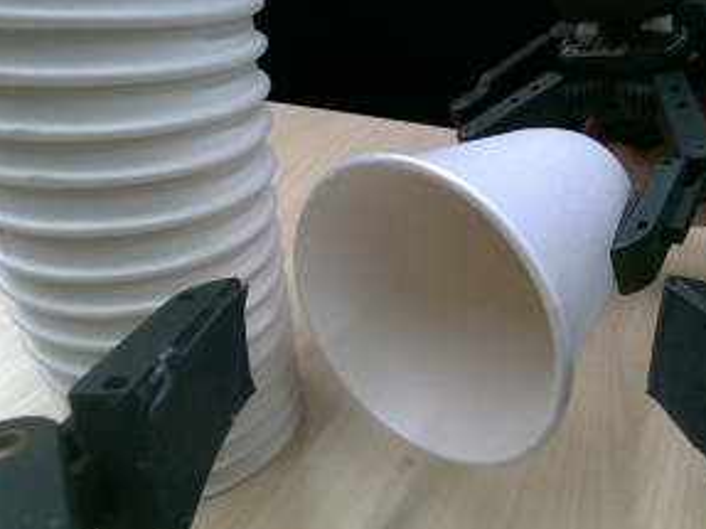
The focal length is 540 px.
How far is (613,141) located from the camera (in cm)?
21.4

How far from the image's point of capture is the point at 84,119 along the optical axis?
0.127 meters

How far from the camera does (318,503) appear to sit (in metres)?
0.195

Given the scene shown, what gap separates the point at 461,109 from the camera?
22.7cm

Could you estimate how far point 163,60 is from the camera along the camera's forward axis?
12.8 centimetres

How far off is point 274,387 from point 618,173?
142 mm

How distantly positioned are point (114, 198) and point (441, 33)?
0.584 metres

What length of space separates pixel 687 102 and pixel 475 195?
114 mm

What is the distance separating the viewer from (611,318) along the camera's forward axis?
0.279 meters

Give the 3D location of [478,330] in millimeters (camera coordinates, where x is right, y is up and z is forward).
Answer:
(41, -22, 172)

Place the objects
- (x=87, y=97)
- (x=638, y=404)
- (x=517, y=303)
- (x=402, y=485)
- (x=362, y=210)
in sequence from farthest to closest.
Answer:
(x=638, y=404) > (x=402, y=485) > (x=517, y=303) > (x=362, y=210) > (x=87, y=97)

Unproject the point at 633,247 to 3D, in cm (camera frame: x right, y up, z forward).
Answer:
(7.8, 0.5, 14.3)

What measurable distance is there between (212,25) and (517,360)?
0.408 ft

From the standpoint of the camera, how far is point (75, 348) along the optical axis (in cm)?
16.1

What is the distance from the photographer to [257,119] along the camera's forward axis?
6.40 inches

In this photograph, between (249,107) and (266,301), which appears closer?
(249,107)

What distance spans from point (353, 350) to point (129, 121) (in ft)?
0.289

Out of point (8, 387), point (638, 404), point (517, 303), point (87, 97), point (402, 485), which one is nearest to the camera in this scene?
point (87, 97)

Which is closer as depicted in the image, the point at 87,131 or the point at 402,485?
the point at 87,131

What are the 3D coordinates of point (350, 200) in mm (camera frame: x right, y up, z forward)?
(0, 17, 147)

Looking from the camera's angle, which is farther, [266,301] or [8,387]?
[8,387]

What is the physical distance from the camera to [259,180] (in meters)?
0.165

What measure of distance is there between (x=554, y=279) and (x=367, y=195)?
59 millimetres
